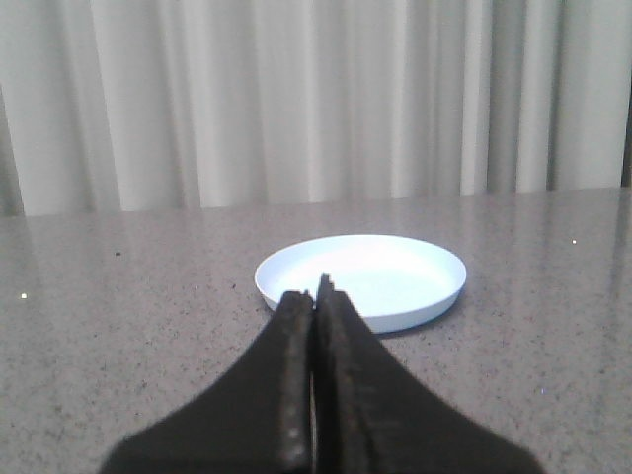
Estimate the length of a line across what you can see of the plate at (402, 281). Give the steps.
Real size: about 17.4 cm
Opposite edges: (256, 283), (463, 283)
Size in pixels = 463 - 256 = 207 px
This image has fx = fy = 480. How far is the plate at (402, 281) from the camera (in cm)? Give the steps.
Distance = focal length * real size / size in pixels = 480 * 17.4 / 207 = 40.3 cm
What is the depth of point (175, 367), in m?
0.331
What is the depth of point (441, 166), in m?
0.765
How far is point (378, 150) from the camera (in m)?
0.758
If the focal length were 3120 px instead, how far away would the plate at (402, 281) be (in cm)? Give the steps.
Distance = focal length * real size / size in pixels = 3120 * 17.4 / 207 = 262.3 cm
